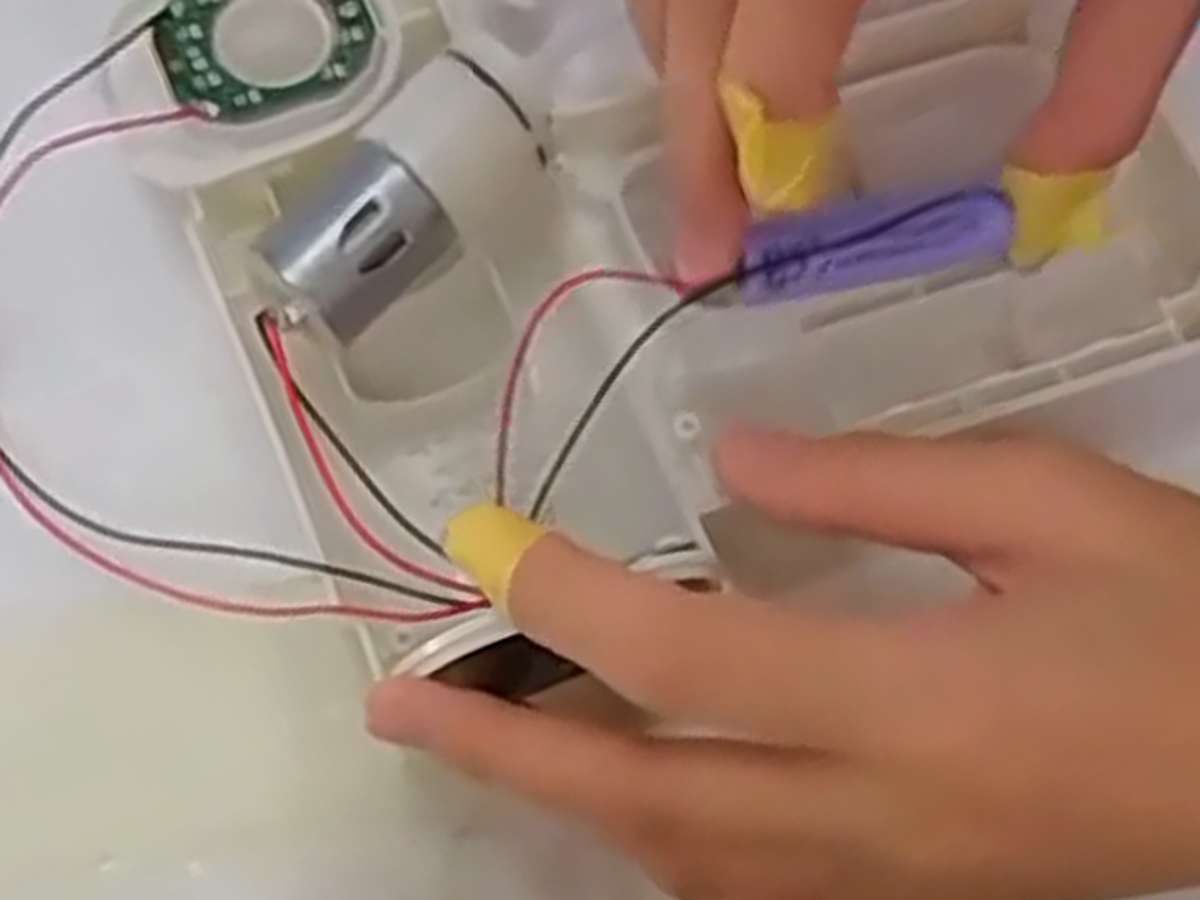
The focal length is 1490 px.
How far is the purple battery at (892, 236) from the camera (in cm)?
24.9
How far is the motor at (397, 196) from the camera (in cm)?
26.0
